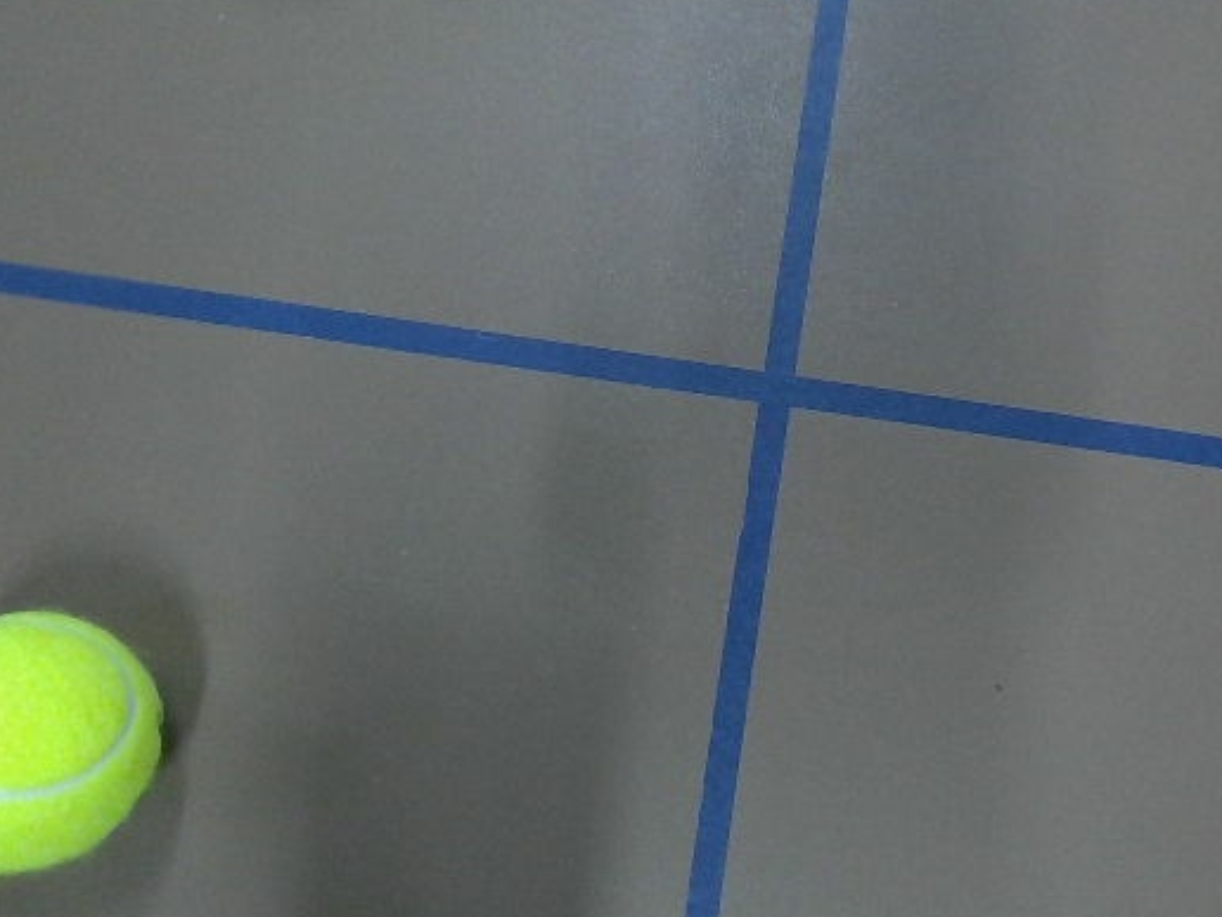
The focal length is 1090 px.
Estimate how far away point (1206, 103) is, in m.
0.367
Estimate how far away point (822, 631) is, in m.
0.345
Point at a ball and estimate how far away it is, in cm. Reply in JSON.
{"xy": [74, 704], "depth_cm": 28.1}
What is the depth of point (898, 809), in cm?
33.9
